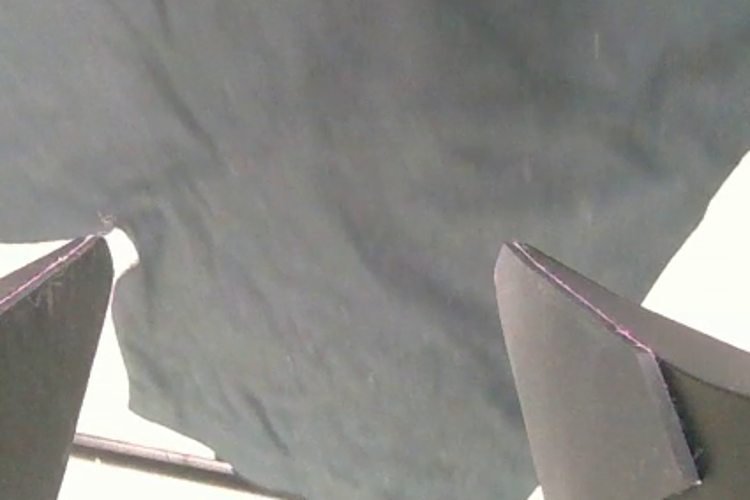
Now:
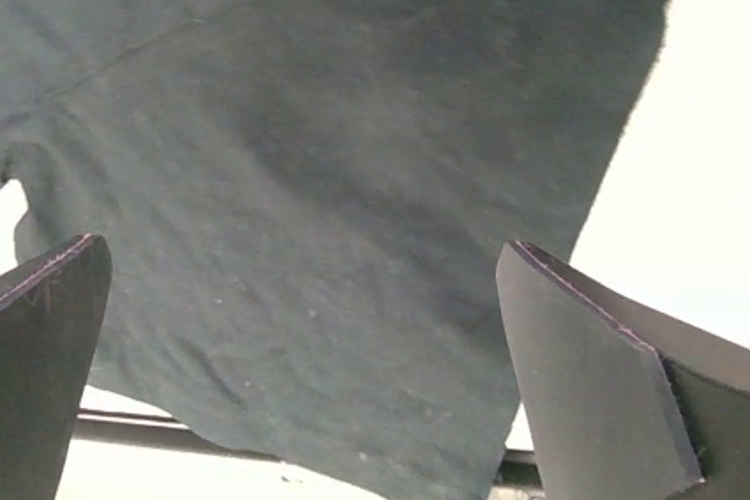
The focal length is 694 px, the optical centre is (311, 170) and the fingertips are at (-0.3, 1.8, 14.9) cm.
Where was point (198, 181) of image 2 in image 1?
[296, 261]
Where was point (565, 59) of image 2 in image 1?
[627, 225]
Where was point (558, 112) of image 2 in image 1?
[614, 255]
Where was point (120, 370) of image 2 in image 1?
[176, 407]
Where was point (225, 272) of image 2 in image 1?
[300, 338]
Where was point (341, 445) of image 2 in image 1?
[370, 495]
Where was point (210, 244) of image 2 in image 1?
[292, 313]
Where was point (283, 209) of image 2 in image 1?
[367, 294]
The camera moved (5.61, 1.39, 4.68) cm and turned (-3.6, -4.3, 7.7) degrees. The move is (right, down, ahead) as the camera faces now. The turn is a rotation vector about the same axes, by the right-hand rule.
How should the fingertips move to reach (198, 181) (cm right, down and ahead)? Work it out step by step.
In image 1: (296, 261)
Lens distortion: small
Corrected for the turn = (296, 261) rotated by (3.6, 4.3, -7.7) degrees = (357, 215)
Shift in x = 357 − 198 = 159 px
Pixels from centre = 357 − 311 = 46 px
Depth = (focal length × move right − pixels from centre × move ahead) ÷ shift = (694 × 5.61 − 46 × 4.68) ÷ 159 = (3893.34 − 215.28) ÷ 159 = 3678.06 ÷ 159 = 23.1 cm
Right of the camera = (x − centre x) × depth ÷ focal length = (198 − 311) × 23.1 ÷ 694 = -3.8 cm
Down from the camera = (y − centre y) × depth ÷ focal length = (181 − 170) × 23.1 ÷ 694 = 0.4 cm
From the fingertips = (right, down, depth) − fingertips = (-3.8, 0.4, 23.1) − (-0.3, 1.8, 14.9) = (-3.5, -1.4, 8.2) cm
Between the fingers? no
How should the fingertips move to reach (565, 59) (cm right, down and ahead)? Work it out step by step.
In image 1: (627, 225)
Lens distortion: small
Corrected for the turn = (627, 225) rotated by (3.6, 4.3, -7.7) degrees = (694, 135)
Shift in x = 694 − 565 = 129 px
Pixels from centre = 694 − 311 = 383 px
Depth = (focal length × move right − pixels from centre × move ahead) ÷ shift = (694 × 5.61 − 383 × 4.68) ÷ 129 = (3893.34 − 1792.44) ÷ 129 = 2100.9 ÷ 129 = 16.3 cm
Right of the camera = (x − centre x) × depth ÷ focal length = (565 − 311) × 16.3 ÷ 694 = 6.0 cm
Down from the camera = (y − centre y) × depth ÷ focal length = (59 − 170) × 16.3 ÷ 694 = -2.6 cm
From the fingertips = (right, down, depth) − fingertips = (6.0, -2.6, 16.3) − (-0.3, 1.8, 14.9) = (6.3, -4.4, 1.4) cm
Between the fingers? no
